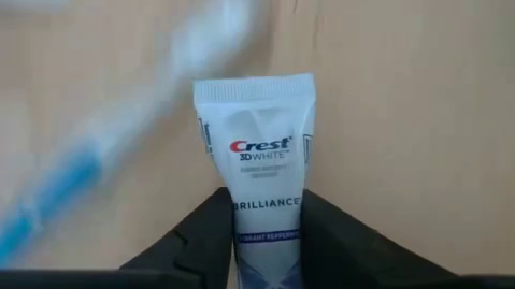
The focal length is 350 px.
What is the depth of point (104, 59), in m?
0.14
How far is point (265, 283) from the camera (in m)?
0.09
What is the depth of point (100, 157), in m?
0.14
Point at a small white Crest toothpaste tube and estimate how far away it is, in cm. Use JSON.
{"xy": [255, 111], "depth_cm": 9.9}
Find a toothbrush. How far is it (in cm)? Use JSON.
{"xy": [214, 37], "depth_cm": 13.9}
